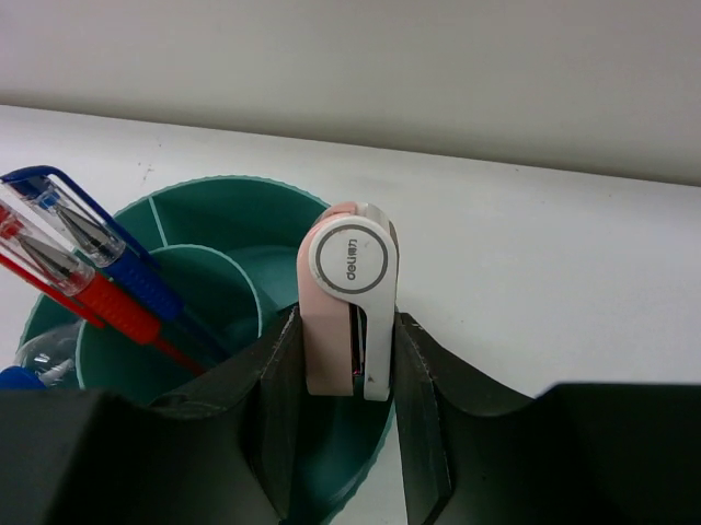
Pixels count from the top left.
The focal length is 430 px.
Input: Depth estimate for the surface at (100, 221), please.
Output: About 12.8 cm.
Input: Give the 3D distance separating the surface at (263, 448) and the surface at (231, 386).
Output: That's roughly 1.3 cm.
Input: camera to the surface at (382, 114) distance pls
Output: 27.8 cm, roughly.
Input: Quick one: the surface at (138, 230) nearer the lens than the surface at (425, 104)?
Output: Yes.
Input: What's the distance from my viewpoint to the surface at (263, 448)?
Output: The depth is 8.0 cm.
